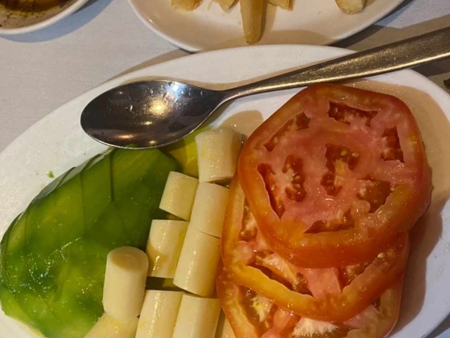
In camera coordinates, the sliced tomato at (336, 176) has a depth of thirty-four centimetres.
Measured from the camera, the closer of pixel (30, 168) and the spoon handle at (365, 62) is the spoon handle at (365, 62).
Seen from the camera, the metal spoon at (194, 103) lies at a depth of thirty-nine centimetres.
